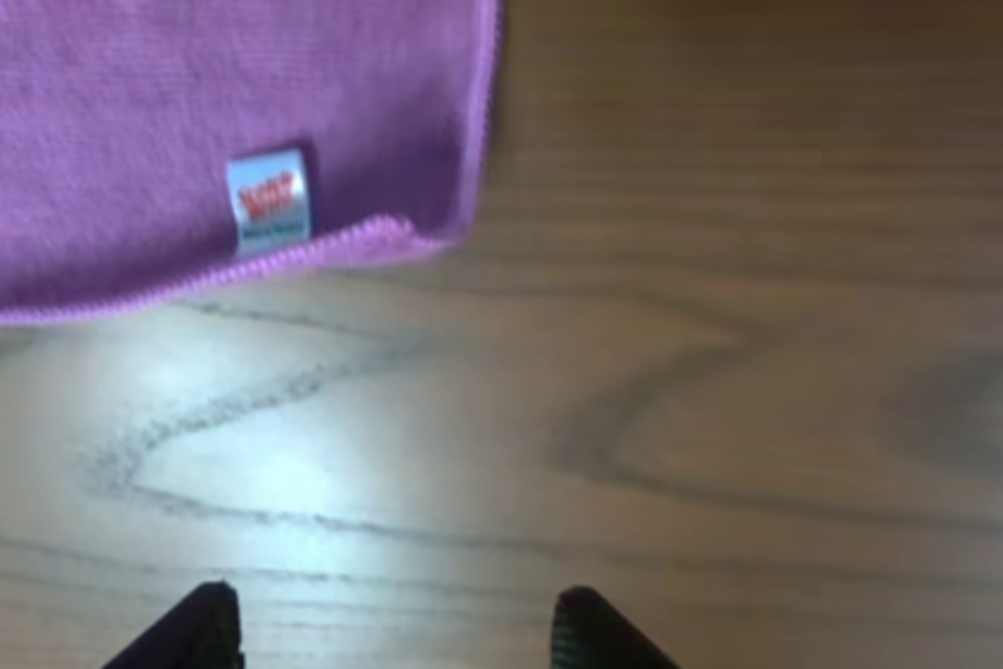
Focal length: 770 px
(1) Is the tag at [266, 178]'s width under 4.7 centimetres? (Y/N)
Solution: Y
(2) camera to the tag at [266, 178] distance pls
In centimetres, please.
Solution: roughly 18.8 centimetres
